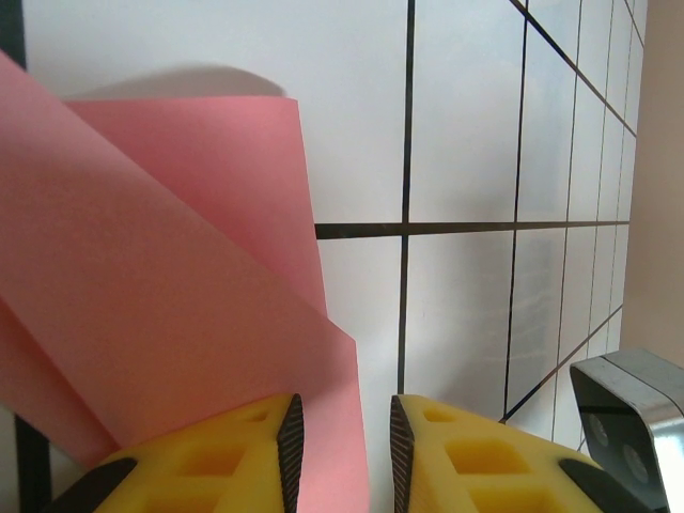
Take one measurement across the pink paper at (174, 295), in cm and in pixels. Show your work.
Actual size ≈ 3.5 cm
Edges: (86, 405), (222, 236)
Size in pixels = √((222 − 86)² + (405 − 236)²) = 217 px
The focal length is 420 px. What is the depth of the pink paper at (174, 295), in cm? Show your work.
Depth = focal length × actual size / size in pixels = 420 × 3.5 / 217 = 6.8 cm
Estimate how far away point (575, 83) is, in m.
0.273
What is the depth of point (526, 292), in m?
0.229
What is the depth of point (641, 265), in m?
0.544
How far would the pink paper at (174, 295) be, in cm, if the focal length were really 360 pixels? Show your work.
Depth = focal length × actual size / size in pixels = 360 × 3.5 / 217 = 5.8 cm
